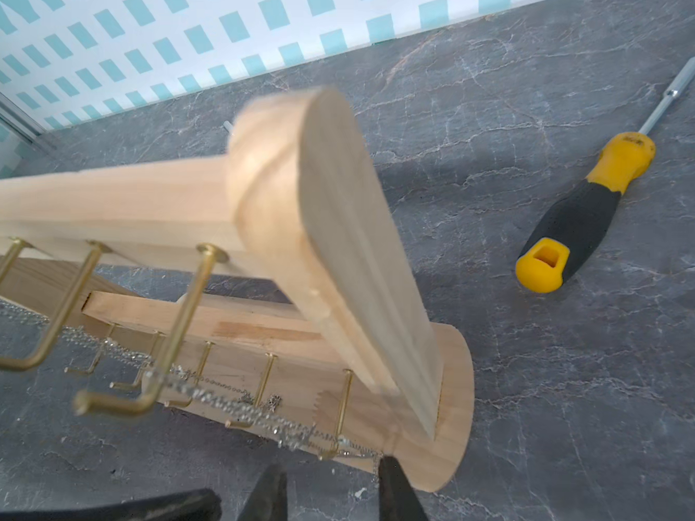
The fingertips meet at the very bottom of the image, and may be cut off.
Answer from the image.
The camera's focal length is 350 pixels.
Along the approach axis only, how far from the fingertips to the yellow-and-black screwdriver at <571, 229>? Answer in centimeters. 13.1 centimeters
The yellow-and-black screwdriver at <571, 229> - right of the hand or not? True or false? True
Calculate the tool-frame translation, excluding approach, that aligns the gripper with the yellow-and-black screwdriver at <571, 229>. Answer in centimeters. Right: 13.6 centimeters, up: 3.0 centimeters
